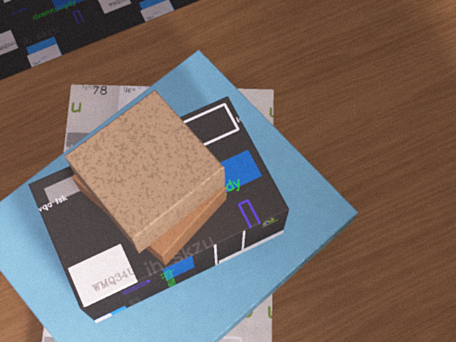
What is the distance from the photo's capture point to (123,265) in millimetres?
427

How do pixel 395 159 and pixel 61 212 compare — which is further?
pixel 395 159

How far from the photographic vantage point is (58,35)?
1604 mm

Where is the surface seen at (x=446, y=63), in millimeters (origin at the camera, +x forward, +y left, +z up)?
(585, -178, 87)

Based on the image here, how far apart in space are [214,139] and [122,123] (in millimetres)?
77

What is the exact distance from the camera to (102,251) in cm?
43.0

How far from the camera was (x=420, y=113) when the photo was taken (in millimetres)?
570

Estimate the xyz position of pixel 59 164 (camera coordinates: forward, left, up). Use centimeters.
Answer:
(51.0, 12.0, 0.4)

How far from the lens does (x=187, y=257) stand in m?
0.429

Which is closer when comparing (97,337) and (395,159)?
(97,337)

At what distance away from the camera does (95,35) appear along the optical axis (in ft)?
5.262

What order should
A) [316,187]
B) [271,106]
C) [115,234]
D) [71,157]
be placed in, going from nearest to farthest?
[71,157] < [115,234] < [316,187] < [271,106]

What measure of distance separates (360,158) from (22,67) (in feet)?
3.873

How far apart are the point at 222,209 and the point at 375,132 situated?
18.1 centimetres

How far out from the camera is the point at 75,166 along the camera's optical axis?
1.274 ft

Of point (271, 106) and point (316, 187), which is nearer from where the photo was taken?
point (316, 187)

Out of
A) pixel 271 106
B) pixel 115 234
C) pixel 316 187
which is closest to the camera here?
pixel 115 234

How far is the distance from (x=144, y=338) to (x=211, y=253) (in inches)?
3.00

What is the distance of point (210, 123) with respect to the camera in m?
0.458

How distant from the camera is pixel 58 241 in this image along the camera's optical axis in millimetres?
431

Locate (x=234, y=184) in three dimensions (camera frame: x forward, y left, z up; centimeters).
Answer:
(44.4, -0.4, -0.9)

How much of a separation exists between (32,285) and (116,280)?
0.087 m

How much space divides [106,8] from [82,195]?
49.59 inches
